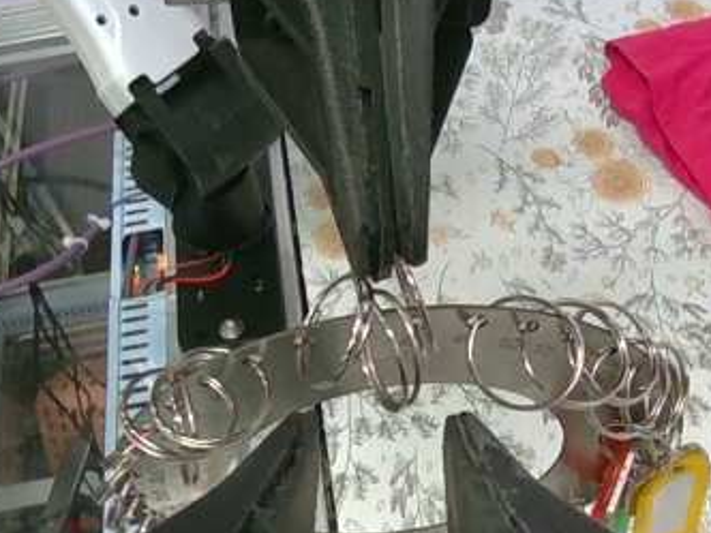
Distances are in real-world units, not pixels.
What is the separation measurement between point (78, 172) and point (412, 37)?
0.56 metres

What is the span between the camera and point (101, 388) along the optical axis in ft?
1.77

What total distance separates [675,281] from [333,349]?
1.440ft

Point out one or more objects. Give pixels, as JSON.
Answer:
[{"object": "flat grey band", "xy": [288, 347]}, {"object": "keyring", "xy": [384, 343]}]

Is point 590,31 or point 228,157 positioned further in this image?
point 590,31

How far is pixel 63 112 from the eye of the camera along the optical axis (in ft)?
2.34

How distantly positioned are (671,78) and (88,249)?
1.458ft

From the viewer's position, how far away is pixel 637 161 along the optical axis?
23.91 inches

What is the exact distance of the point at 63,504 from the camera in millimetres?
493

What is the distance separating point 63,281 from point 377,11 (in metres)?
0.50

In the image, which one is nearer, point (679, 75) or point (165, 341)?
point (165, 341)

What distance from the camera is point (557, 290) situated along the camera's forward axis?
0.55 meters

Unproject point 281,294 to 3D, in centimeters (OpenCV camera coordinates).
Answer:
(-4.9, 1.9, 55.9)

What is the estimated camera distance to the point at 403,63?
0.468 feet

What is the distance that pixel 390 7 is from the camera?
0.14 meters

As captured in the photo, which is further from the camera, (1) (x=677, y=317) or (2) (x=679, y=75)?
(2) (x=679, y=75)

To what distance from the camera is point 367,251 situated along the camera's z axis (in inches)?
5.68

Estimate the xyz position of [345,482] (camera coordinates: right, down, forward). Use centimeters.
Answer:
(-0.5, 12.6, 48.2)
